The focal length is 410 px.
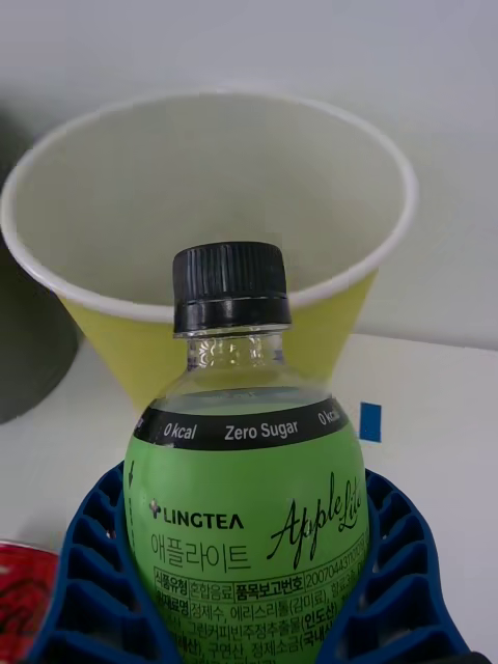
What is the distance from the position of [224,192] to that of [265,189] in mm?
33

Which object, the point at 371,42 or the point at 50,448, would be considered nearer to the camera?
the point at 371,42

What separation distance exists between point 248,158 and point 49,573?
315 millimetres

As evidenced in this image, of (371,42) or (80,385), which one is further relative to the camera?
(80,385)

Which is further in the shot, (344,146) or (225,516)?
(344,146)

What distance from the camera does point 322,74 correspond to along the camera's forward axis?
0.24m

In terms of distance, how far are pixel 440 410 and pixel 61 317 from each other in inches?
14.19

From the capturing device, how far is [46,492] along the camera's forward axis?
0.34 m

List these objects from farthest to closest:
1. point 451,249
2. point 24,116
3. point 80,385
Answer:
point 80,385
point 451,249
point 24,116

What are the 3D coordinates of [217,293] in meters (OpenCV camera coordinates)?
(-0.007, -0.010, 0.098)

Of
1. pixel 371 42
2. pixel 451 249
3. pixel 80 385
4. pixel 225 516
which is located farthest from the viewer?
pixel 80 385

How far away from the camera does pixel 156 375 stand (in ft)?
0.69

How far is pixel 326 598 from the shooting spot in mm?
84

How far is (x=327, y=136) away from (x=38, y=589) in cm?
34.3

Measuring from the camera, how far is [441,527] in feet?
1.03

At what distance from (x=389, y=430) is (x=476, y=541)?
0.342ft

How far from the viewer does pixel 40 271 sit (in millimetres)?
172

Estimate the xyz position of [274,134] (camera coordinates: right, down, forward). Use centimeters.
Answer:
(1.8, -13.6, 27.7)

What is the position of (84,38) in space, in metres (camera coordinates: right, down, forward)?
(-0.099, -0.179, 0.244)

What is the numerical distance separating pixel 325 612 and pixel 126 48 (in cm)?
29.7

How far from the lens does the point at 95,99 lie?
10.83 inches

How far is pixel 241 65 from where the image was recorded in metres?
0.24

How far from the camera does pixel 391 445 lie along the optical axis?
35.9cm
